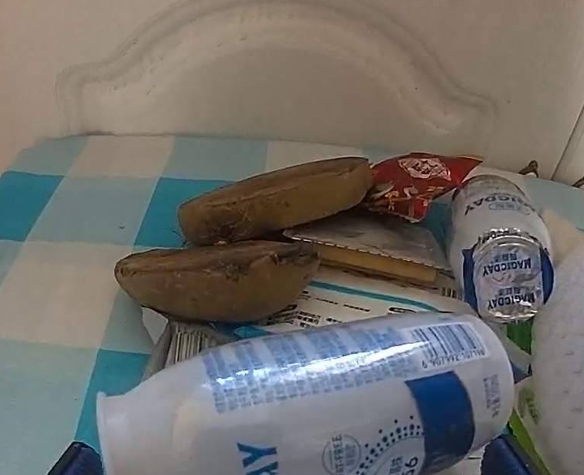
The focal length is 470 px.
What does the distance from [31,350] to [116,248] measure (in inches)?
2.36

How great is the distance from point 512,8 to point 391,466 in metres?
0.250

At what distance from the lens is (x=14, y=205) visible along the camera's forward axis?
0.211 meters

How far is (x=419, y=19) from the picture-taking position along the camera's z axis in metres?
0.233

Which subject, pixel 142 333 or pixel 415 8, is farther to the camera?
pixel 415 8

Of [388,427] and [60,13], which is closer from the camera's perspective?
[388,427]

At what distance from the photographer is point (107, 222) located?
8.08 inches

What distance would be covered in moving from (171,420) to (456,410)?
58 mm

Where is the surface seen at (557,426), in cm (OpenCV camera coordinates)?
(8.2, 5.4, 11.8)

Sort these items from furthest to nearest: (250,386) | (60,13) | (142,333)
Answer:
(60,13) > (142,333) > (250,386)

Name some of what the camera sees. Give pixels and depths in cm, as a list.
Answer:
- small bottle [502, 252]: 13.9 cm
- white cupboard doors [283, 41]: 24.2 cm
- large bottle [314, 410]: 8.4 cm

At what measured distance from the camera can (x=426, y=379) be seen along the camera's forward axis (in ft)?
0.298

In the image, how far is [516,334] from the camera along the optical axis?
166 millimetres

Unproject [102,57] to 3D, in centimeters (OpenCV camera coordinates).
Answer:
(-10.5, -10.5, 23.8)

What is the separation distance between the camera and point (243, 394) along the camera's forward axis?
0.084 metres

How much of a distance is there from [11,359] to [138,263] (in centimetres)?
6.0

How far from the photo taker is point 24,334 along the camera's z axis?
153 millimetres

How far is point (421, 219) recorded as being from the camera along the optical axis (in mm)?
200
